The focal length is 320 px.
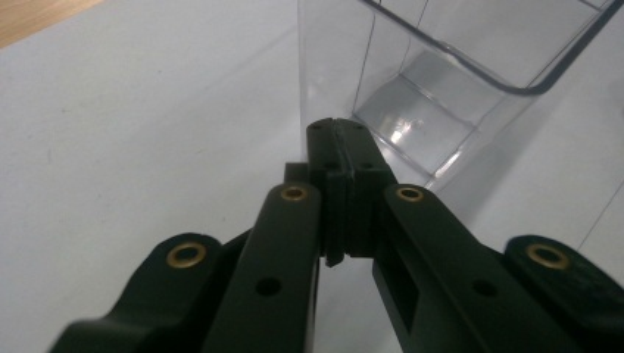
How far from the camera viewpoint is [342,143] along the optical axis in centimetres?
10.4

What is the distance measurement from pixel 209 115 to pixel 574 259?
0.162m

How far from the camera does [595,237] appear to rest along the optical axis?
0.488ft

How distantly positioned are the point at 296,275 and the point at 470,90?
17.3 cm

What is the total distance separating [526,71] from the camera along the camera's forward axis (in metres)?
0.192

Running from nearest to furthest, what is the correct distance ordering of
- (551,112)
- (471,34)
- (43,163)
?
(43,163), (551,112), (471,34)

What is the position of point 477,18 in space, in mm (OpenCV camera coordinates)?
(110, -106, 211)

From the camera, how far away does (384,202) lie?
0.261 feet

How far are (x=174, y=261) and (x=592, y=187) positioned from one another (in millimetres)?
195

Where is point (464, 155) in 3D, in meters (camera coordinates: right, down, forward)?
(0.079, -0.011, 0.166)

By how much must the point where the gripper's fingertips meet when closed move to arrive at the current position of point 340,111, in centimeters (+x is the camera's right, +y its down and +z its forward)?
(1.1, -3.2, 7.0)

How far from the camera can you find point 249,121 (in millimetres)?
172

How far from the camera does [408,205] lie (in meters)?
0.077

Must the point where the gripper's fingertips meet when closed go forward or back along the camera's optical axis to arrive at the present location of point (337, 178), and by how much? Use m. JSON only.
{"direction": "back", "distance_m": 0.020}

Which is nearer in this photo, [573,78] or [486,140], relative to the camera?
[486,140]

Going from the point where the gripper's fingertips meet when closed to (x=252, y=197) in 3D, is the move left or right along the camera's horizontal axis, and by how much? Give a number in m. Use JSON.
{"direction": "left", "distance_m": 0.033}

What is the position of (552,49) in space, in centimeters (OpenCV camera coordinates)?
(15.3, -8.1, 20.1)

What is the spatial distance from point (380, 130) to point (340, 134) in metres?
0.067

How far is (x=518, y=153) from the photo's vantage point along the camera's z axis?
0.549ft

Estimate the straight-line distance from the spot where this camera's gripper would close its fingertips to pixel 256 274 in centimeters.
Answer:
5.7

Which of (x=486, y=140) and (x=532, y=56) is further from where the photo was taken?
(x=532, y=56)

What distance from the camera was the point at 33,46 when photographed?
190 millimetres

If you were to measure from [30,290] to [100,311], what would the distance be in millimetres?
32

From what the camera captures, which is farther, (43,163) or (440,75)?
(440,75)

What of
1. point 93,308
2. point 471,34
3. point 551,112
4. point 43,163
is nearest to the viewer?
point 93,308

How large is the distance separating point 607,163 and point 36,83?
0.314 metres

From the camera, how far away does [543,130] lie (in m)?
0.174
